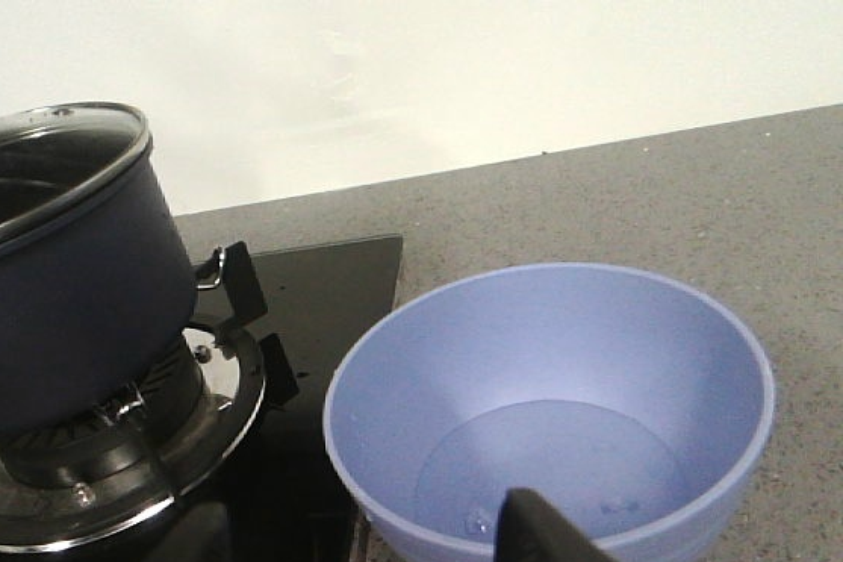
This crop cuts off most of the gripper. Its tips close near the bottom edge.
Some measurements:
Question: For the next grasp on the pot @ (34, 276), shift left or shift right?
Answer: Left

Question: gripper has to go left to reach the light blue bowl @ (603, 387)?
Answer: No

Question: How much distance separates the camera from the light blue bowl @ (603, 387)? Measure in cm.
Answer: 32.1 cm

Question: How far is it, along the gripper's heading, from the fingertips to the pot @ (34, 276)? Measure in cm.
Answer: 16.6 cm

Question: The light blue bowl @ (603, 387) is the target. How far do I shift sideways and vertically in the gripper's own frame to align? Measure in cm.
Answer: 10.5 cm to the right and 5.8 cm down

